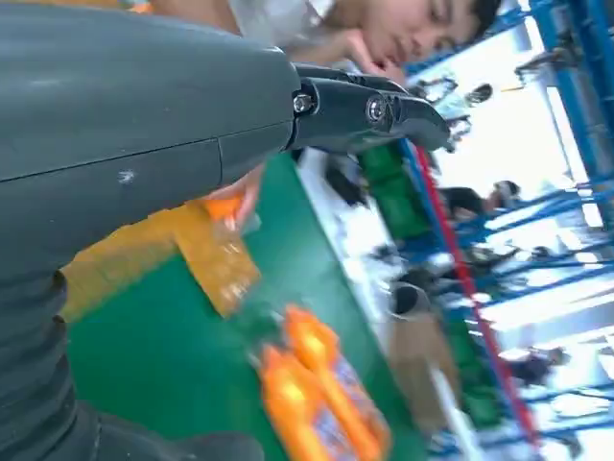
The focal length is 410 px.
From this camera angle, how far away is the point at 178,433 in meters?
0.433

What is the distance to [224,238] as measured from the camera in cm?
59.2

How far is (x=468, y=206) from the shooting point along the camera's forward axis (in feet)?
9.973

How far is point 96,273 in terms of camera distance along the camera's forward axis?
0.414 m

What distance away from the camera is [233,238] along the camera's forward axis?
0.609 meters

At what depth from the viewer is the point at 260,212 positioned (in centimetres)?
72.2

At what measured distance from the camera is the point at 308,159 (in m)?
1.005

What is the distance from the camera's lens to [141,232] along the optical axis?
1.561 ft

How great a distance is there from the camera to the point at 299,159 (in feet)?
3.148
